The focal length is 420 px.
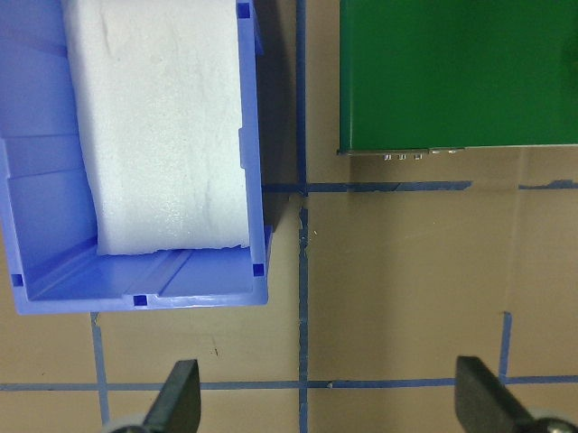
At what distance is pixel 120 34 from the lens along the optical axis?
0.39 m

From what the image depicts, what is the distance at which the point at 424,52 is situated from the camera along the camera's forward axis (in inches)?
14.23

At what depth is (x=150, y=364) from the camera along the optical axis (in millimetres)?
510

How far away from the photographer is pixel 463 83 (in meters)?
0.37

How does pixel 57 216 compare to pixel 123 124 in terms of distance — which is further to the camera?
pixel 123 124

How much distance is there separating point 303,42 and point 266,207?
6.83 inches

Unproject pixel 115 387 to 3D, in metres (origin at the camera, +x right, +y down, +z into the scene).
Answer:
(-0.223, 0.210, 0.517)

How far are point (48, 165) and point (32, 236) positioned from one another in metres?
0.07

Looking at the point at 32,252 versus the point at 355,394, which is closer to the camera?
the point at 32,252

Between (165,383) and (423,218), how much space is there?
15.15 inches

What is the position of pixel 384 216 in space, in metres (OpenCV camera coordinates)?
(0.097, 0.000, 0.468)

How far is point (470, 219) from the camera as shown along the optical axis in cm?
47.0

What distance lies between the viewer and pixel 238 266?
394 millimetres

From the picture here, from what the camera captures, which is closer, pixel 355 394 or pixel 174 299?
pixel 174 299

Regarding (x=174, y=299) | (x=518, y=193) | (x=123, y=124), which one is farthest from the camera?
(x=518, y=193)

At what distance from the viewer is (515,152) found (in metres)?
0.45

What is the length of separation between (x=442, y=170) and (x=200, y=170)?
0.839 feet

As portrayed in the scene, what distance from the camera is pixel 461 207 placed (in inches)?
18.37

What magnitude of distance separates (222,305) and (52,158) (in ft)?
0.67

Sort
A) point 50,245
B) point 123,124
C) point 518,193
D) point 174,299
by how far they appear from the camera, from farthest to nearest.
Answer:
point 518,193, point 123,124, point 50,245, point 174,299

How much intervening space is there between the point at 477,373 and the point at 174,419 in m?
0.09

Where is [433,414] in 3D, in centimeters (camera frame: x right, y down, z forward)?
(17.4, 25.2, 53.5)

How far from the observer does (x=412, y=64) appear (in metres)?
0.36
